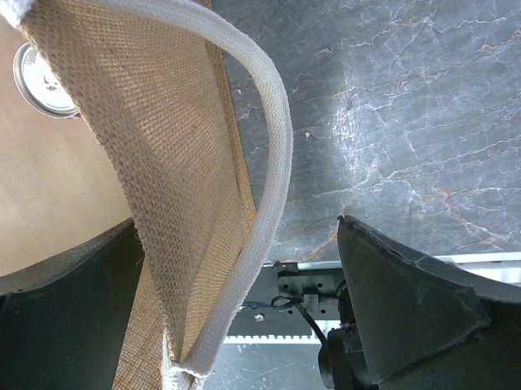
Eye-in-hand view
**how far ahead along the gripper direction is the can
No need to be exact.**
5 in

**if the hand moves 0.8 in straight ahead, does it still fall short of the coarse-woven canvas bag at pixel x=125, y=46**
Yes

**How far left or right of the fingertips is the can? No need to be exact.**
6 in to the left

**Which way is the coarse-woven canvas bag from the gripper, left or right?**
Left

